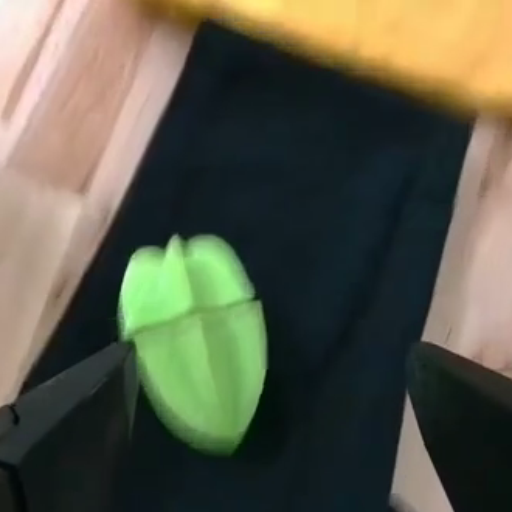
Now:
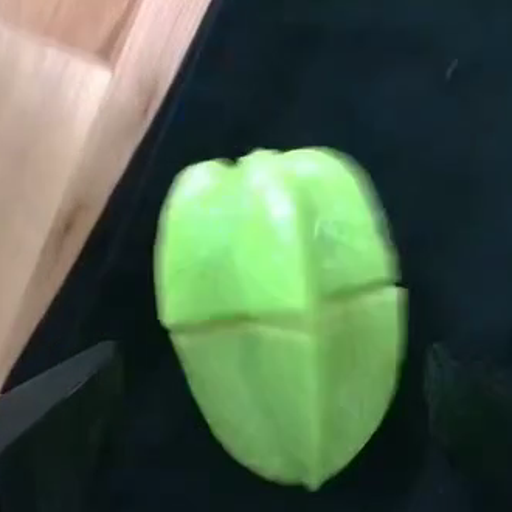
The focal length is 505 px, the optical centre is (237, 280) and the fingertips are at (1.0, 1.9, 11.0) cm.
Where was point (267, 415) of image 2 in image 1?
[192, 381]
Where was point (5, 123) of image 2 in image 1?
[21, 233]
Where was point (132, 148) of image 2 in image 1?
[99, 240]
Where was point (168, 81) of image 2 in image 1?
[117, 203]
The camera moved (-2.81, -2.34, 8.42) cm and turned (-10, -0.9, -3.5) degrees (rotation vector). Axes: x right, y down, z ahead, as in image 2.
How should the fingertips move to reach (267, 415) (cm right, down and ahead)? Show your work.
Match in image 1: (192, 381)
Lens distortion: small
With the camera's turn undone = (192, 381) rotated by (10, 0.9, 3.5) degrees = (197, 289)
Shift in y = 289 - 415 = -126 px
Pixels from centre = 289 - 280 = 9 px
Depth = (focal length × move down - pixels from centre × move ahead) / shift = (505 × (-2.34) - 9 × 8.42) / (-126) = (-1181.7 - 75.78) / (-126) = -1257.48 / (-126) = 10.0 cm
Right of the camera = (x - centre x) × depth / focal length = (267 - 237) × 10.0 / 505 = 0.6 cm
Down from the camera = (y - centre y) × depth / focal length = (415 - 280) × 10.0 / 505 = 2.7 cm
Offset = (right, down, depth) - fingertips = (0.6, 2.7, 10.0) - (1.0, 1.9, 11.0) = (-0.4, 0.8, -1.0) cm
Between the fingers? yes
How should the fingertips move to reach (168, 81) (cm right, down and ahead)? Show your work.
Match in image 1: (117, 203)
Lens distortion: small
With the camera's turn undone = (117, 203) rotated by (10, 0.9, 3.5) degrees = (128, 102)
Shift in x = 128 - 168 = -40 px
Pixels from centre = 128 - 237 = -109 px
Depth = (focal length × move right - pixels from centre × move ahead) / shift = (505 × (-2.81) - (-109) × 8.42) / (-40) = (-1419.05 - (-917.78)) / (-40) = -501.27 / (-40) = 12.5 cm
Right of the camera = (x - centre x) × depth / focal length = (168 - 237) × 12.5 / 505 = -1.7 cm
Down from the camera = (y - centre y) × depth / focal length = (81 - 280) × 12.5 / 505 = -4.9 cm
Offset = (right, down, depth) - fingertips = (-1.7, -4.9, 12.5) - (1.0, 1.9, 11.0) = (-2.7, -6.8, 1.5) cm
Between the fingers? no
